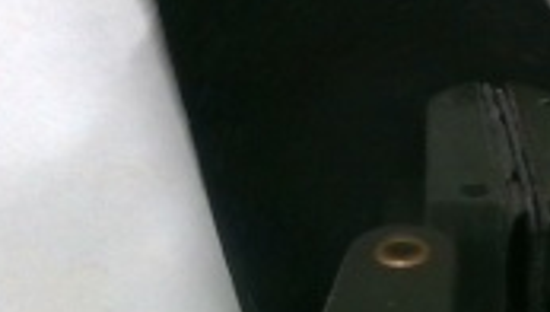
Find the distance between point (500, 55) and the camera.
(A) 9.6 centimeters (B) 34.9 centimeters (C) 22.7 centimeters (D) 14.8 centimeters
(A)
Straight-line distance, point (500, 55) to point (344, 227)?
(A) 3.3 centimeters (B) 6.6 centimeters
(A)
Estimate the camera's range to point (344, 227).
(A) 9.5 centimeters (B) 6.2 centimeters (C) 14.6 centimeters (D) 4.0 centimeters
(A)
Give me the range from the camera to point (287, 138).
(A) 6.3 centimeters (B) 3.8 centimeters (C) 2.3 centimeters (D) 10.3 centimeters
(D)
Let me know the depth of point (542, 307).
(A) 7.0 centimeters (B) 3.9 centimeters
(A)
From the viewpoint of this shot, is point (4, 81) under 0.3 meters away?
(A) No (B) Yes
(B)
